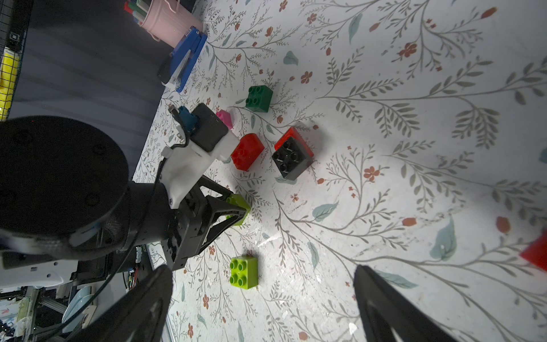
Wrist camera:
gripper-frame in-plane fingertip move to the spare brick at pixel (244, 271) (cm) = left 2.8; down 13.1
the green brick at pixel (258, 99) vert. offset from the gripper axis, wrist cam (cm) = up 4.6
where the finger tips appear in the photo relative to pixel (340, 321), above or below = above
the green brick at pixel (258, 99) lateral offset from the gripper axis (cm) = left 1.2
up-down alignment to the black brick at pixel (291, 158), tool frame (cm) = up 0.5
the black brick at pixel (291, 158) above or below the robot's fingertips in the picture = above
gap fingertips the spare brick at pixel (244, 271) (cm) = 16.8
